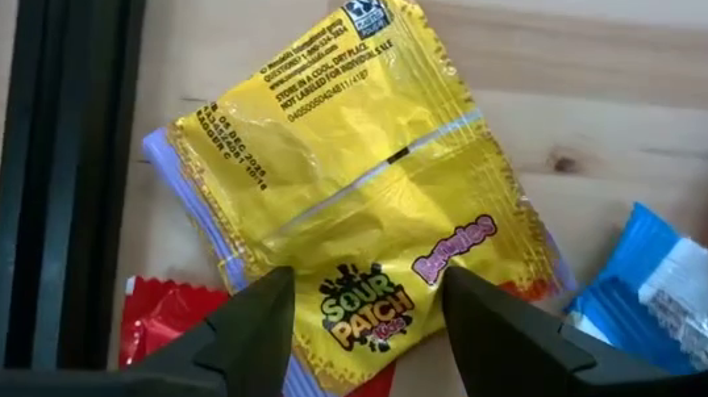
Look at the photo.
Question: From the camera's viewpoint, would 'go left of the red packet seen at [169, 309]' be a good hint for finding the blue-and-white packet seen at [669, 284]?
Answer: No

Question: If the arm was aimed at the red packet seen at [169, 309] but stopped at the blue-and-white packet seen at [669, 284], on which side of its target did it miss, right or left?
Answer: Right

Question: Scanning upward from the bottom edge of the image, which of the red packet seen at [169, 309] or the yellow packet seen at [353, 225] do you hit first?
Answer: The red packet

